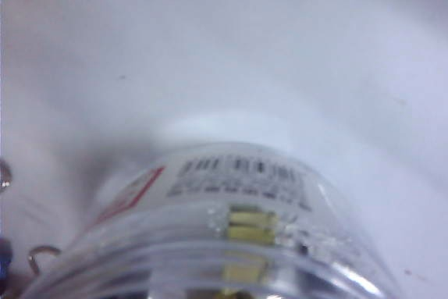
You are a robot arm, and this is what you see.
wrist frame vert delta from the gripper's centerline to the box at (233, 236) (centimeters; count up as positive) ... +2
